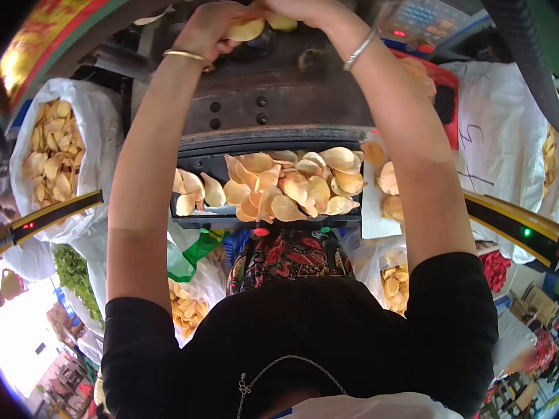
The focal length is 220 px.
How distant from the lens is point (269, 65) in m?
0.24

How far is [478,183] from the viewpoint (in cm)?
33.9

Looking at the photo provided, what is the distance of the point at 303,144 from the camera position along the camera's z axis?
17.64 inches

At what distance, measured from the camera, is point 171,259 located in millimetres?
676

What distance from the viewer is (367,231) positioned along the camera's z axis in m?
0.57

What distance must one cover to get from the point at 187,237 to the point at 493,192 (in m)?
0.85

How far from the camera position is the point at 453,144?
406 millimetres

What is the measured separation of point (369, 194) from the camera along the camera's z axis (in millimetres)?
519

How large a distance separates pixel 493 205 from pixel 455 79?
455mm

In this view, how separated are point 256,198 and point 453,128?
0.54 meters

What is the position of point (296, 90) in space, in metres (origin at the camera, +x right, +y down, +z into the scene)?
(0.025, -0.202, 0.324)

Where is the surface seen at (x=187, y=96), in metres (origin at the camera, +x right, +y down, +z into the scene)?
(-0.103, -0.125, 0.200)

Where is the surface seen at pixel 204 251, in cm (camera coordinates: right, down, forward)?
(-28.3, 15.6, 76.6)

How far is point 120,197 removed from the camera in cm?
17.8

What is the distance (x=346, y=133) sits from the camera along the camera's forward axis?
387mm

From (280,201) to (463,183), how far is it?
475 millimetres
